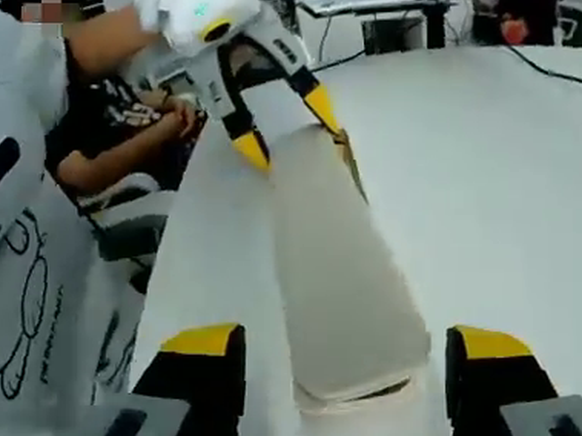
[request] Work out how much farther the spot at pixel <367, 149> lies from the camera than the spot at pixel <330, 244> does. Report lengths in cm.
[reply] 13.0
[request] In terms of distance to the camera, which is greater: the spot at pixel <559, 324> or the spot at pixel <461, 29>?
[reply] spot at pixel <461, 29>
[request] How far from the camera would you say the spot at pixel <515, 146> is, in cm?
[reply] 25.5
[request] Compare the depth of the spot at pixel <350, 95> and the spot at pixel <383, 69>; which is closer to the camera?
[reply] spot at pixel <350, 95>
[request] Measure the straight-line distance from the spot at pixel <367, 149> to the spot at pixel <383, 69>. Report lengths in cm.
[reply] 27.3
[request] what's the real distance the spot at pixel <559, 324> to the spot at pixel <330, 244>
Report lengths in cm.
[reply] 14.0
